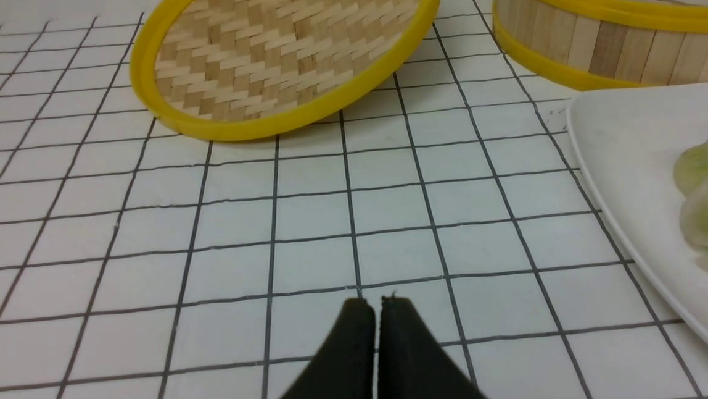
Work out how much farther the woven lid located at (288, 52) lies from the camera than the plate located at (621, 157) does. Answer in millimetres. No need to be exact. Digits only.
96
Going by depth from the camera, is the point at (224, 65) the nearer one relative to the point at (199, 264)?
nope
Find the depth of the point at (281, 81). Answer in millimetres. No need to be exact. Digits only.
420
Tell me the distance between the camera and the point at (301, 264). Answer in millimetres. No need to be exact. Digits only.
308
